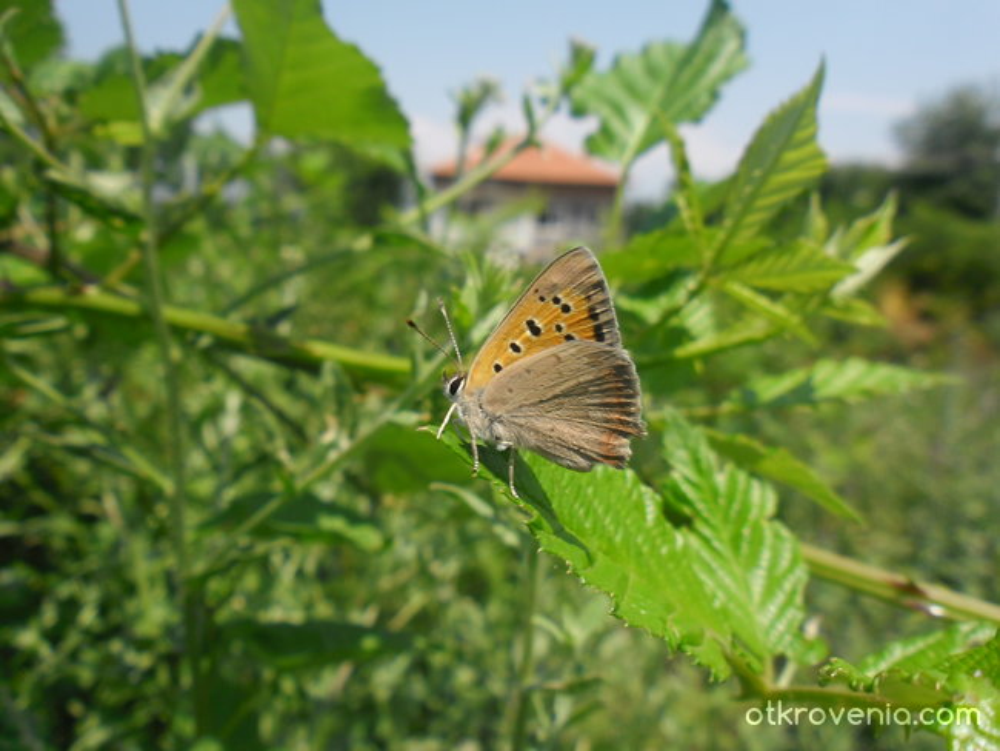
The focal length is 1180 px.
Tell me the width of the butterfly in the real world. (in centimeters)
1.6 cm
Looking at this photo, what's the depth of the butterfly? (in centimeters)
10.1 cm
